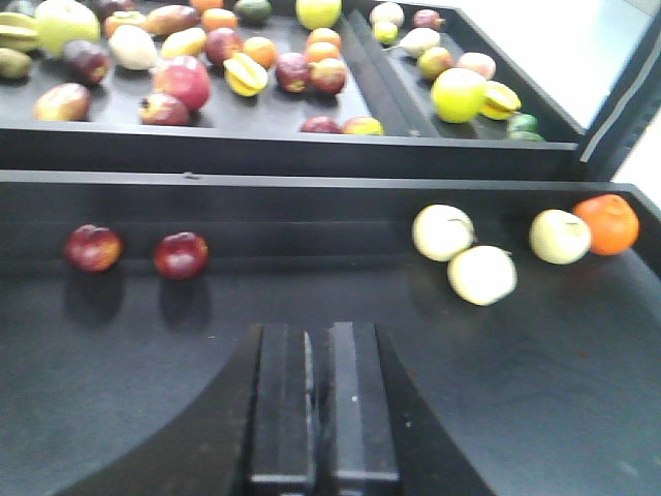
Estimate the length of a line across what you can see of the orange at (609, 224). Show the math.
Physical span: about 9.0 cm
Endpoints: (597, 196), (622, 251)
Span in the image = sqrt((622 - 597)^2 + (251 - 196)^2) = 60 px
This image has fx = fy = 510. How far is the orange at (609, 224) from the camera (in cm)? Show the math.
Depth = focal length * physical span / span in the image = 510 * 9.0 / 60 = 76.5 cm
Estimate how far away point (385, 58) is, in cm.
114.2
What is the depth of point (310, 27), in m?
1.29
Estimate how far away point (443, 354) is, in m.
0.62
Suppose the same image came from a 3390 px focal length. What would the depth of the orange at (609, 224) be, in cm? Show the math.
Depth = focal length * physical span / span in the image = 3390 * 9.0 / 60 = 508.5 cm
